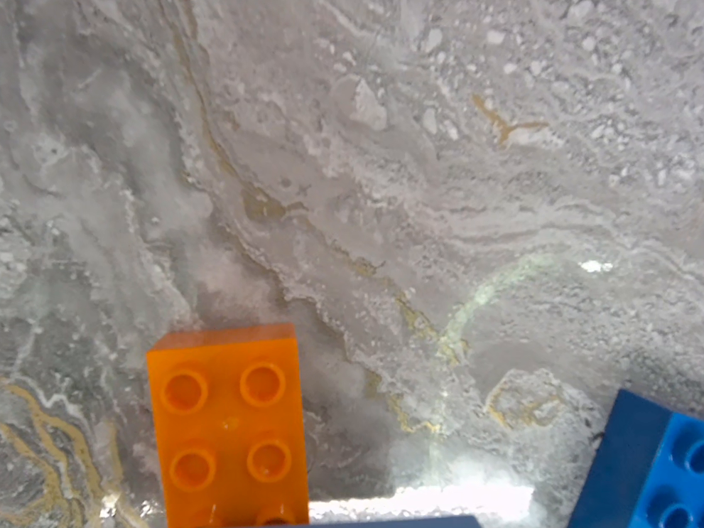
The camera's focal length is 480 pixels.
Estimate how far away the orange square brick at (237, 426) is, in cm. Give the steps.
Actual span ≈ 3.1 cm
Opposite edges: (156, 433), (302, 422)
Span in pixels = √((302 - 156)² + (433 - 422)²) = 146 px
Depth = focal length × actual span / span in pixels = 480 × 3.1 / 146 = 10.2 cm
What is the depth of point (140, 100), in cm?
10.8
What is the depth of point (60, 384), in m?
0.117
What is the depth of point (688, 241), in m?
0.131
